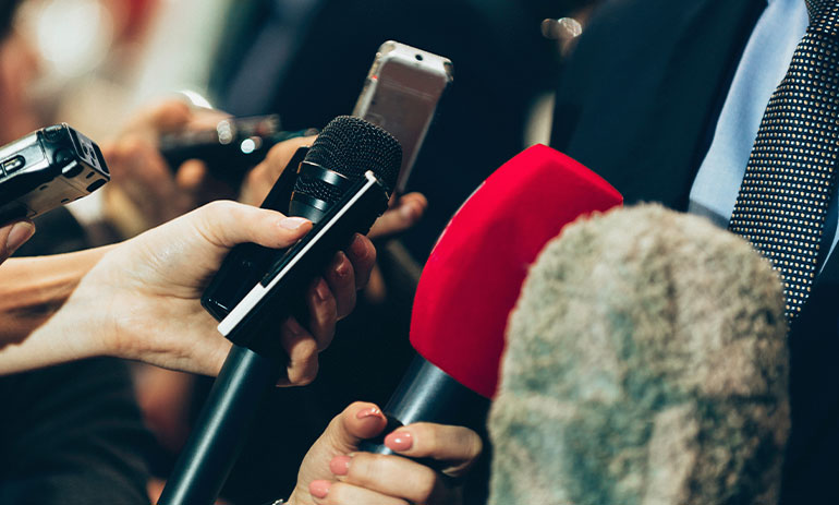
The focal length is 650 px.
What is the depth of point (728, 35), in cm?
52.7
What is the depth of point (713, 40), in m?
0.540
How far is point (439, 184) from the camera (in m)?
0.628
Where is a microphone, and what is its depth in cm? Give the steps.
Pixel: (484, 285)
Edge pixels: (388, 453), (556, 152)
Apparent span = √((556 − 388)² + (453 − 152)²) = 345 px
Real span ≈ 17.0 cm
Distance = focal length × real span / apparent span = 650 × 17.0 / 345 = 32.0 cm
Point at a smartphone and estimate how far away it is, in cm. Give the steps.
Pixel: (301, 268)
Edge pixels: (233, 343), (379, 181)
Apparent span = √((379 − 233)² + (343 − 181)²) = 218 px
Real span ≈ 11.3 cm
Distance = focal length × real span / apparent span = 650 × 11.3 / 218 = 33.7 cm
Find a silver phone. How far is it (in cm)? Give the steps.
Pixel: (403, 97)
Edge pixels: (397, 192), (408, 46)
Apparent span = √((408 − 397)² + (192 − 46)²) = 146 px
Real span ≈ 9.7 cm
Distance = focal length × real span / apparent span = 650 × 9.7 / 146 = 43.2 cm
